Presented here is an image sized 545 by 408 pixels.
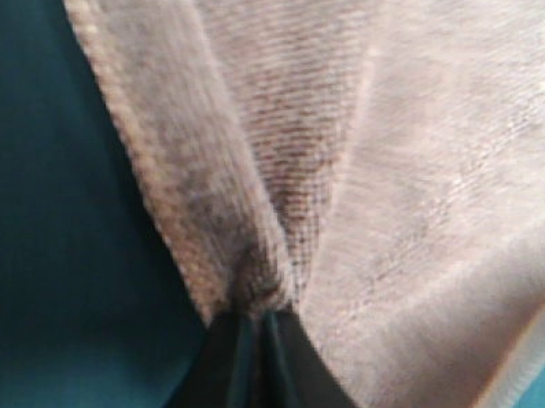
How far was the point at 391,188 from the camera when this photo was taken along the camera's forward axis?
14.9 centimetres

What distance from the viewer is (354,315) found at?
0.153m

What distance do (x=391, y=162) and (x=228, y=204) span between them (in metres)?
0.043

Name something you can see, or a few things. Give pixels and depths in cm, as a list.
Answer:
- cloth [365, 133]: 13.8 cm

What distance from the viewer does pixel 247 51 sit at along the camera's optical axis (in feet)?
0.381

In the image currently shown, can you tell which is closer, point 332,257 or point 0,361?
point 0,361

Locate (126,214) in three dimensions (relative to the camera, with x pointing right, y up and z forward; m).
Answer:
(-0.025, -0.002, 0.115)

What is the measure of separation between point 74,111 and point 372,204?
0.069 m

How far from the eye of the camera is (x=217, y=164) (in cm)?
11.7

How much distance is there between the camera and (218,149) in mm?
117

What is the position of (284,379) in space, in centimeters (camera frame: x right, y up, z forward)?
(0.2, -2.4, 9.3)

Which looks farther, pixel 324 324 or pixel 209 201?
pixel 324 324

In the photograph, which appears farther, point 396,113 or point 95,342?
point 396,113

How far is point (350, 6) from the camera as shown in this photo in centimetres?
12.4

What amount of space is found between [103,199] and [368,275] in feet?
0.218

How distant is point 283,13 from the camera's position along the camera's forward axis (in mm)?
117

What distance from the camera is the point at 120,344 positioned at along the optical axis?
123 millimetres

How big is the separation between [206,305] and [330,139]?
3.9 centimetres
